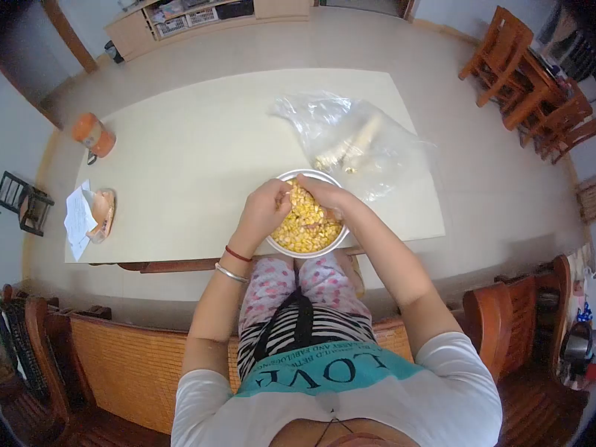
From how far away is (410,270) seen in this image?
331mm

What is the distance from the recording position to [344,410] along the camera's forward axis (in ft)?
0.565

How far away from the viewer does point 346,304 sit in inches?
19.77

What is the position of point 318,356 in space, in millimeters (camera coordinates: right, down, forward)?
(30, 187, 282)

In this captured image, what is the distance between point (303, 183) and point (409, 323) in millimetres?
304

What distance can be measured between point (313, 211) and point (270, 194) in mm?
103

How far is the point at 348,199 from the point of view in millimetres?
384

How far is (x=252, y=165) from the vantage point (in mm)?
569

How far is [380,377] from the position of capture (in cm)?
21.1

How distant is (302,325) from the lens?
1.211 feet

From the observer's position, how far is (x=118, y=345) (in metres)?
0.519

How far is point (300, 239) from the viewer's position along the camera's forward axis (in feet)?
1.421

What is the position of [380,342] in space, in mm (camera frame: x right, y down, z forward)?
(243, 344, 569)

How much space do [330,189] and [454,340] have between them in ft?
1.032

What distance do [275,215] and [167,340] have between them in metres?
0.577

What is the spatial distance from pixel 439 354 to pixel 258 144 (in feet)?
1.943

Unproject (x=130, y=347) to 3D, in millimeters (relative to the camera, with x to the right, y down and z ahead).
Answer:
(-570, 413, 530)
